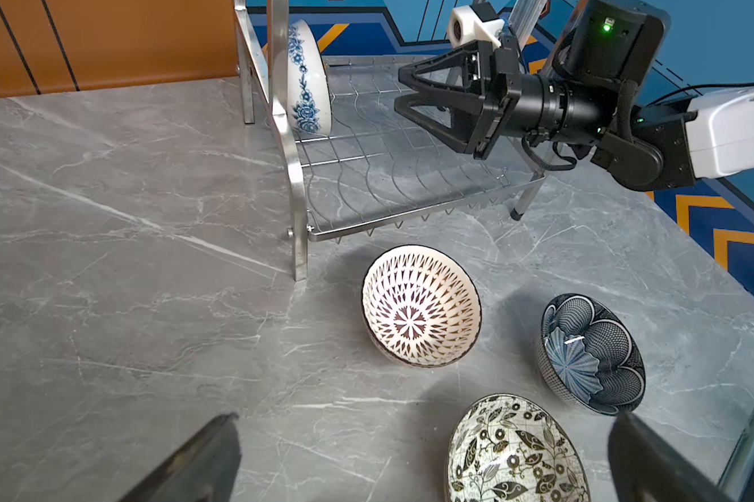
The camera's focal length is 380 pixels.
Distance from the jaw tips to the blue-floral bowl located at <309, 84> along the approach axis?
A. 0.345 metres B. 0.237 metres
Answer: A. 0.345 metres
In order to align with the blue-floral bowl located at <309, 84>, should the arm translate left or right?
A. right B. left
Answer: B. left
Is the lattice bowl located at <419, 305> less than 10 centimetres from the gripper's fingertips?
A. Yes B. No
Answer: B. No
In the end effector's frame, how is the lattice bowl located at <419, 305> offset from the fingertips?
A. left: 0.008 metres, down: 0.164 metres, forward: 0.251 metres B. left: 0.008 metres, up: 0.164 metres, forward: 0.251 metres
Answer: A. left: 0.008 metres, down: 0.164 metres, forward: 0.251 metres
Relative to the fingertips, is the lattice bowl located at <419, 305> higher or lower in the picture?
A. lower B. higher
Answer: B. higher
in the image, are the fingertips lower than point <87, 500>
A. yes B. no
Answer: B. no
